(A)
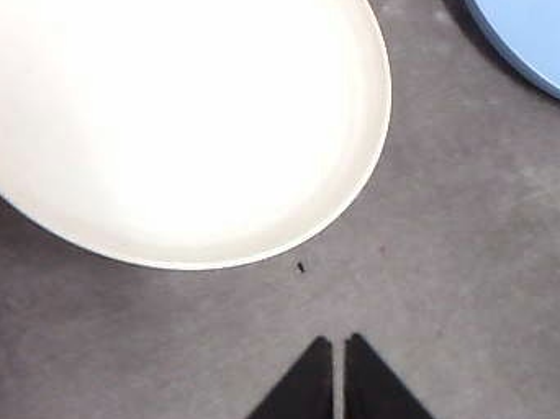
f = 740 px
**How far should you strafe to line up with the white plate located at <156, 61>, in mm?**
left: 87 mm

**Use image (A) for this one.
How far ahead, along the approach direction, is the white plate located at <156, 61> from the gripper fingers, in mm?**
242 mm

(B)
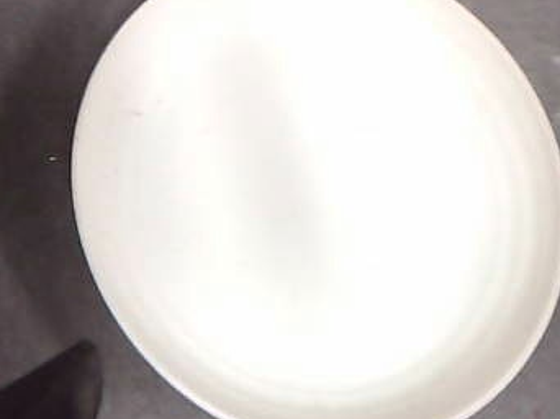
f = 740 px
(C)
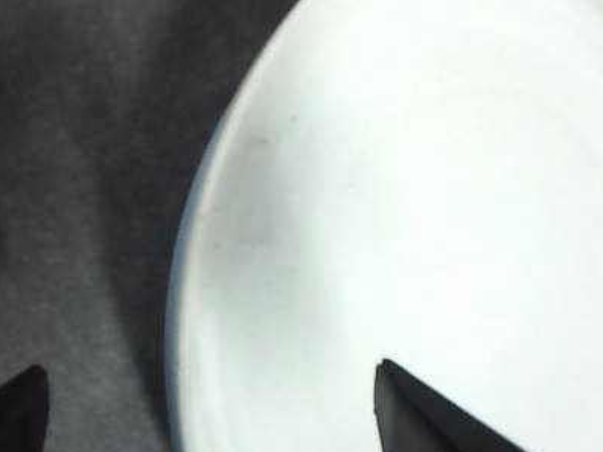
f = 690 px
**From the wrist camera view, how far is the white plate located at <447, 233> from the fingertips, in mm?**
96 mm

